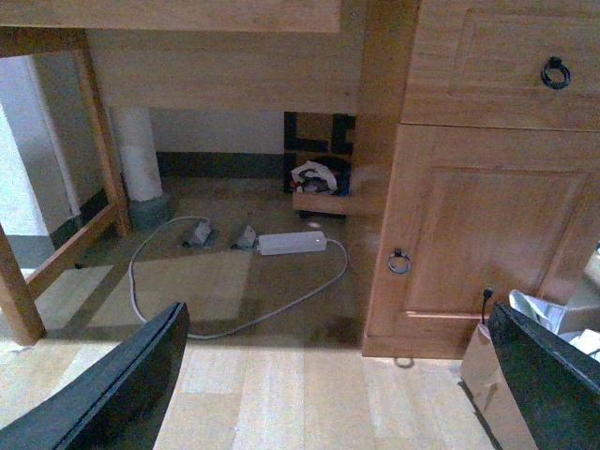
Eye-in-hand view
Which would the camera see as farther away: the surface at (120, 301) or the surface at (388, 337)?
surface at (120, 301)

Need to know if the surface at (261, 253) is further from the camera than the surface at (85, 295). Answer yes or no.
yes

Distance of the surface at (471, 260) relative to the surface at (260, 243)? [cm] Number only.
61

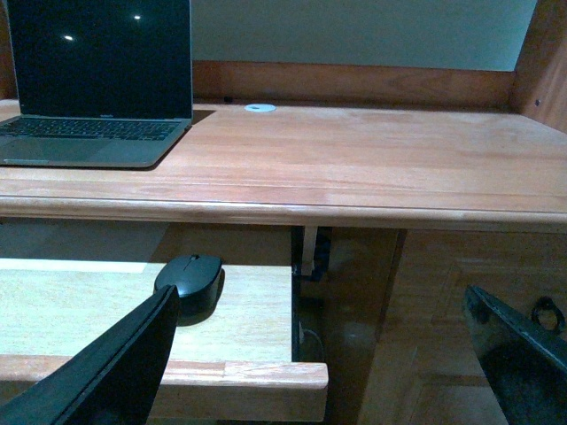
Which would the camera see as farther away: the surface at (57, 340) or the surface at (307, 166)?
surface at (307, 166)

Need to know if the surface at (112, 379) is further from the camera than the mouse near (188, 282). Answer yes or no.
no

Distance of the mouse near (188, 282) relative to the surface at (496, 141)? [cm] Number only.
53

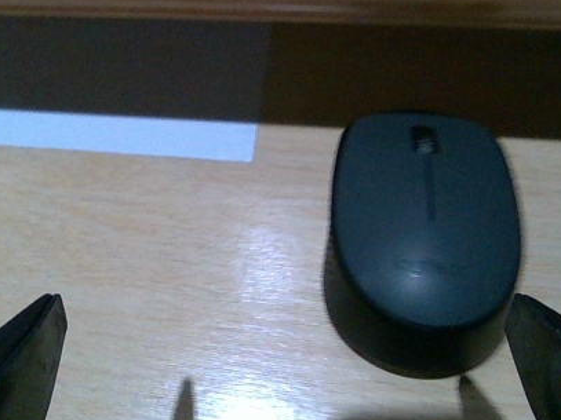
Which would the camera see as farther away: the surface at (178, 171) or the surface at (480, 310)?
surface at (178, 171)

Need to know if the surface at (55, 138) is further from the camera than the mouse near (423, 238). Answer yes or no.
yes

Distance of the surface at (167, 99) relative to the pale pull-out shelf near (64, 251)? [cm] Number only.
8

